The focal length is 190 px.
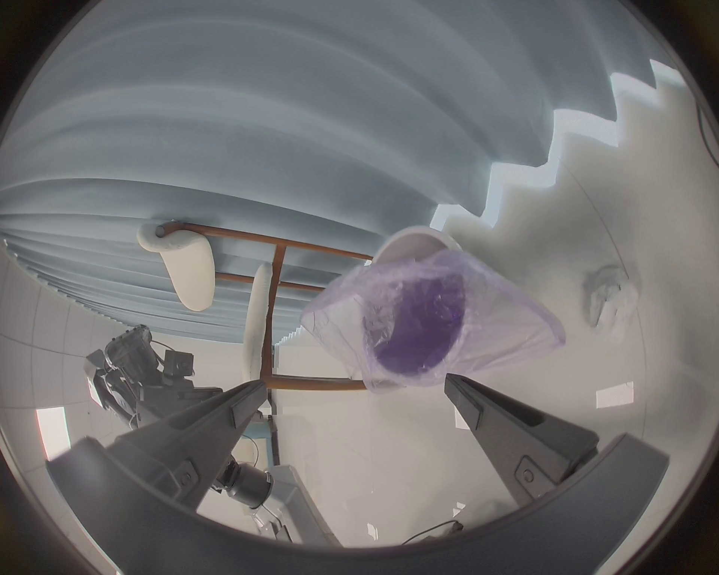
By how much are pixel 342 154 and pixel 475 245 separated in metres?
0.360

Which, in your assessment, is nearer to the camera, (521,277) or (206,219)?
(521,277)

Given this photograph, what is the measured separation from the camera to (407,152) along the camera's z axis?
258 millimetres

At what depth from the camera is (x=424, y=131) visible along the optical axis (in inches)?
9.76

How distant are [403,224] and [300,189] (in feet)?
0.910

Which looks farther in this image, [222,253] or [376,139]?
[222,253]

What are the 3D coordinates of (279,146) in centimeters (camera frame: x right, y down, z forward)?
(-15.1, -27.1, 30.7)

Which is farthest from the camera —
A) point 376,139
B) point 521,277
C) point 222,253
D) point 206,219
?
point 222,253

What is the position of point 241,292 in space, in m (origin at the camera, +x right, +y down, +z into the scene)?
(-0.533, 0.018, 0.803)

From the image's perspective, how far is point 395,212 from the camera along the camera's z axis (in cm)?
46.9

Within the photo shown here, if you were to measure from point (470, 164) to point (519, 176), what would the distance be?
119mm

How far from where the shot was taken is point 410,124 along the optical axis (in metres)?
0.235

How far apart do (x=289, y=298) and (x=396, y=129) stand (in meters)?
0.837

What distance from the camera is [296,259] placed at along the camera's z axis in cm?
71.8

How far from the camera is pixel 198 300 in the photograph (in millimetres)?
625

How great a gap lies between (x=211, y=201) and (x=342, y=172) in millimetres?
325

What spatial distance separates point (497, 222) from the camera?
0.359m

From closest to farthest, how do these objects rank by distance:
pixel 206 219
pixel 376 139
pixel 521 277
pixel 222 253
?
pixel 376 139 → pixel 521 277 → pixel 206 219 → pixel 222 253

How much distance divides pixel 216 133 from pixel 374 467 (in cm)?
104.4

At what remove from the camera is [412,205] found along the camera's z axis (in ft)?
1.547

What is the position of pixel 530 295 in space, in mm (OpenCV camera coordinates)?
(320, 14, 286)

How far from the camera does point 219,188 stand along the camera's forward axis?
0.995ft
